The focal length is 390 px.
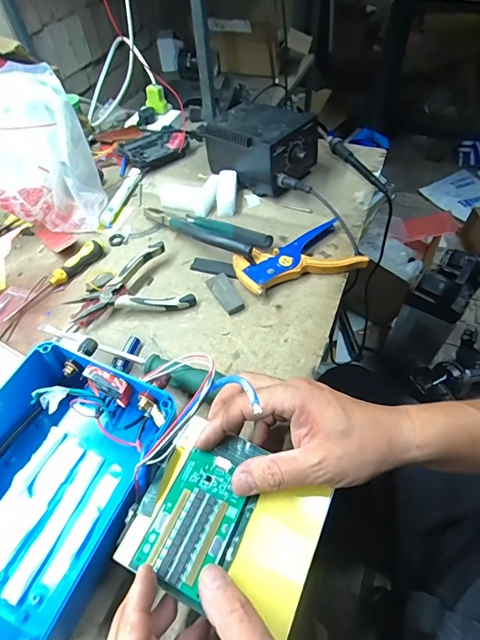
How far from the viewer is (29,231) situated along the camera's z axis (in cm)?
59.1

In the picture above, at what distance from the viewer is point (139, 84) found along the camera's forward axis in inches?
29.73

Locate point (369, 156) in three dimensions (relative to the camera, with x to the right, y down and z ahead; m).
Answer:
(0.221, -0.278, 0.667)

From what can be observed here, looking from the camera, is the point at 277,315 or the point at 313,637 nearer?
the point at 277,315

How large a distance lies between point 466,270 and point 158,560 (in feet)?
2.776

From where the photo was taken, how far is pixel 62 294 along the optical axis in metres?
0.517

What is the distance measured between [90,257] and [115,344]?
147 millimetres

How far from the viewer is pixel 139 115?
71.4 cm

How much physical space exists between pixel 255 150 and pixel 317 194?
111 millimetres

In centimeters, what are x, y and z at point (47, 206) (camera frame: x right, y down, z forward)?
(-28.0, -16.5, 56.8)

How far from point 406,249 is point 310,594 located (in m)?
1.015

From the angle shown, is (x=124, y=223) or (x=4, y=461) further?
(x=124, y=223)

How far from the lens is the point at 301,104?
1808 millimetres

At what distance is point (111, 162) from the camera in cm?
69.1

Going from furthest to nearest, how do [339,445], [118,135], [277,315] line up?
1. [118,135]
2. [277,315]
3. [339,445]

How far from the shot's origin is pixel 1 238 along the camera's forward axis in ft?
1.913

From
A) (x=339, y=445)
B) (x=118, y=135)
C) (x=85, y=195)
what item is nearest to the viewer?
(x=339, y=445)

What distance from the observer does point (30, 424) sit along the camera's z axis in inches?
15.17

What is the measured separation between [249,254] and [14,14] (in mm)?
748

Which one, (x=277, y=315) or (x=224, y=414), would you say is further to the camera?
(x=277, y=315)

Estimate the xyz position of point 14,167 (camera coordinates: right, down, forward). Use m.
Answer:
(-0.296, -0.201, 0.513)

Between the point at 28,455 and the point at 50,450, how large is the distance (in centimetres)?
2.1

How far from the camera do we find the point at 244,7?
1.229m
